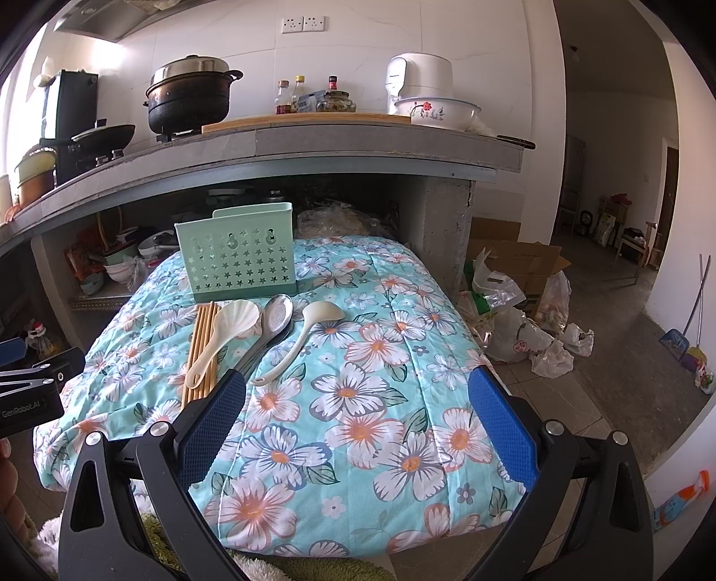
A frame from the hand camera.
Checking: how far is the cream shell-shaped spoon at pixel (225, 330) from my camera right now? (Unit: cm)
34.5 cm
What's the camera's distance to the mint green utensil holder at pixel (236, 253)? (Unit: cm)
38.6 cm
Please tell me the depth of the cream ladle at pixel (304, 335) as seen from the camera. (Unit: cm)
32.8 cm
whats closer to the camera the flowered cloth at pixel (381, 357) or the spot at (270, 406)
the spot at (270, 406)
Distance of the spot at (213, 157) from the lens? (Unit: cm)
45.9 cm
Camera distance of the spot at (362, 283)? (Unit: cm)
44.9 cm
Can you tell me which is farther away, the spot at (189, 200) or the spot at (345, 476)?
the spot at (189, 200)
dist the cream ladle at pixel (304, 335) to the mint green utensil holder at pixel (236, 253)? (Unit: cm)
17.2 cm
